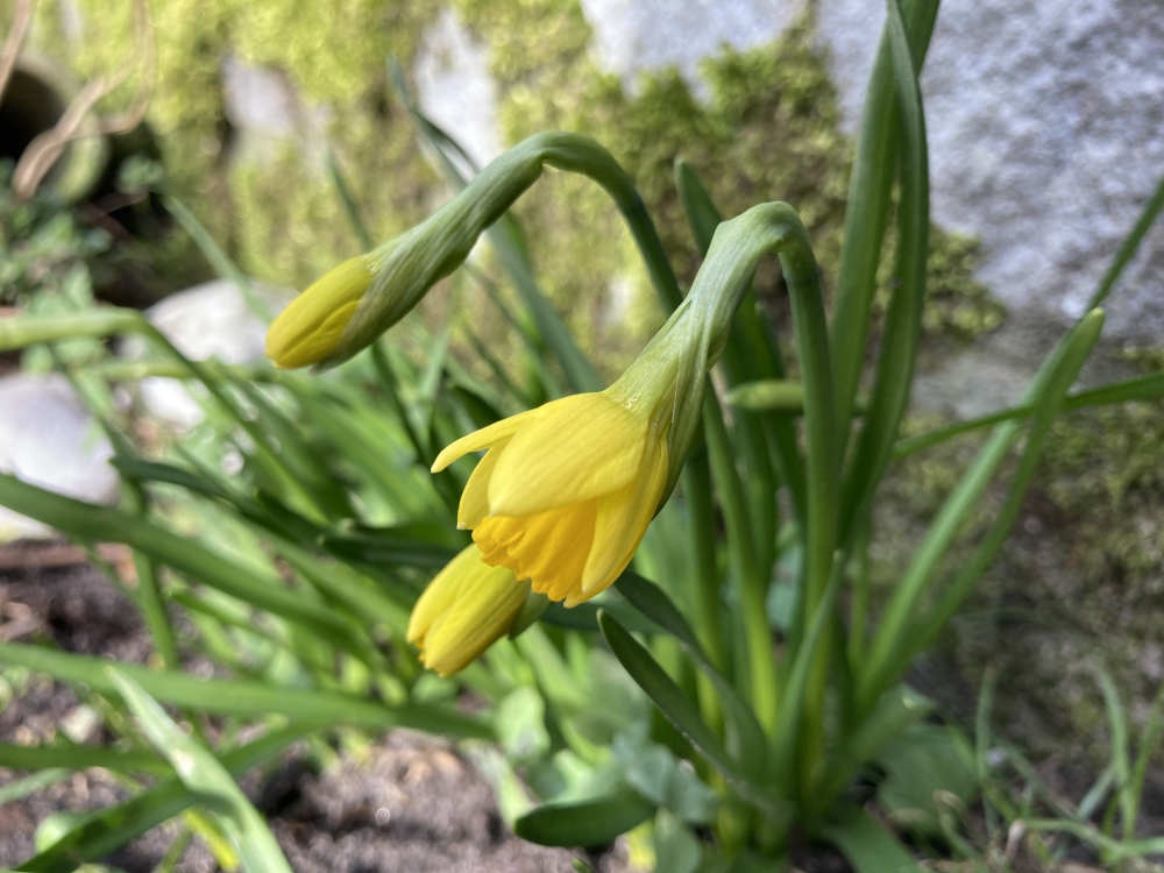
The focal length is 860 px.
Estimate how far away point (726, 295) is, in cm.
17.3
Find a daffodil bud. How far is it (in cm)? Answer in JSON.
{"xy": [615, 434], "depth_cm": 16.9}
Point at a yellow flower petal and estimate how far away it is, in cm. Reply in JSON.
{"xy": [568, 456], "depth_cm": 16.6}
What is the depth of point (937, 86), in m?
0.34
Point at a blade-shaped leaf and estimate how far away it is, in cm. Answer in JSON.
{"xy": [687, 717], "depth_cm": 24.1}
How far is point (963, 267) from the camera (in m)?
0.36
